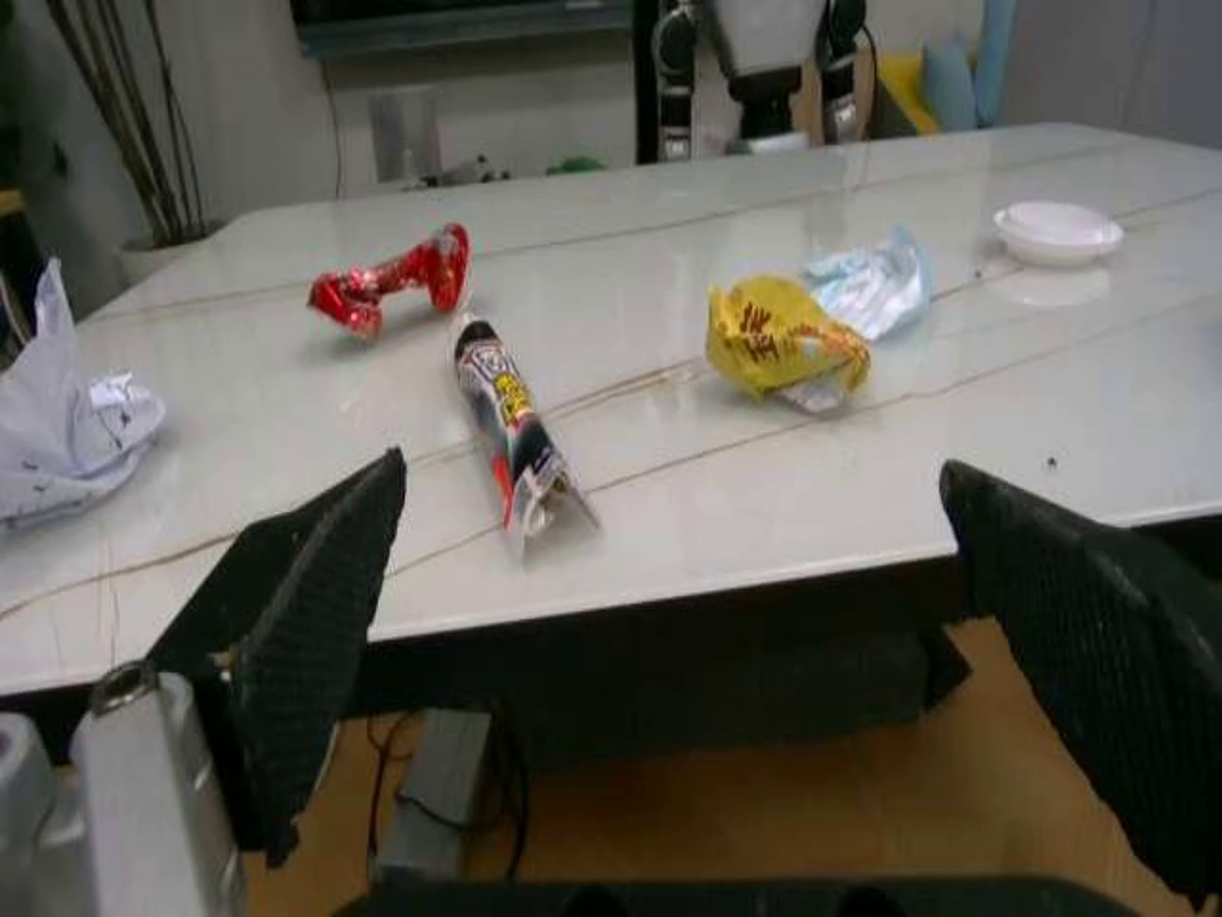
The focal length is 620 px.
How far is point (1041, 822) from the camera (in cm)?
101.6
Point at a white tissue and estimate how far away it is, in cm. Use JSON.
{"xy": [73, 438], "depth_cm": 33.0}
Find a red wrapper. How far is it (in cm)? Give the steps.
Location: (434, 266)
Opposite edges: (331, 316), (469, 259)
Apparent size = sqrt((469 - 331)^2 + (316 - 259)^2) = 149 px
Actual size: about 11.0 cm
Distance from the camera = focal length * actual size / apparent size = 620 * 11.0 / 149 = 45.8 cm
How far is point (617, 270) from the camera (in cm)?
57.4
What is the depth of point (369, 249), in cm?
69.7
